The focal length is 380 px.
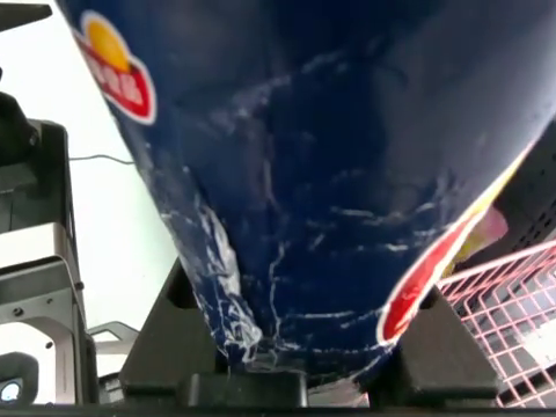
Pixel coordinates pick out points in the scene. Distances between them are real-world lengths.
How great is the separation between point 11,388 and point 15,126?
0.304 meters

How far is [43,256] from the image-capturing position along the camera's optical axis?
0.404 metres

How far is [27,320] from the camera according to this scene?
14.96 inches

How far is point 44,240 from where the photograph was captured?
0.418 meters

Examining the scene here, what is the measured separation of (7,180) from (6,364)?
0.234 m

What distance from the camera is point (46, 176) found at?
1.558ft

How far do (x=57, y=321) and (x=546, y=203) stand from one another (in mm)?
546

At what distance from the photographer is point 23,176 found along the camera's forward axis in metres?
0.471

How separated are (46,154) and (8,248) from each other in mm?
149

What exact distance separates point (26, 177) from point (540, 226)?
62.9 centimetres

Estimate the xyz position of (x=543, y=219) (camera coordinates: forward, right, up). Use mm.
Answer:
(446, 302, -13)

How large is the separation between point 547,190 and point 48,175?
0.596m

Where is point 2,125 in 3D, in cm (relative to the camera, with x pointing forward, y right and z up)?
(44.1, -33.4, 10.1)

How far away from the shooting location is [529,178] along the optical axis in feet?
1.457

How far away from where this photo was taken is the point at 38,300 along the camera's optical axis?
407 mm

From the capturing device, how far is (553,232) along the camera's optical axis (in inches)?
17.41

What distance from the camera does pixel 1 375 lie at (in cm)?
35.3

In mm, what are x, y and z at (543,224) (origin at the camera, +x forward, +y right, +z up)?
(447, 302, -18)
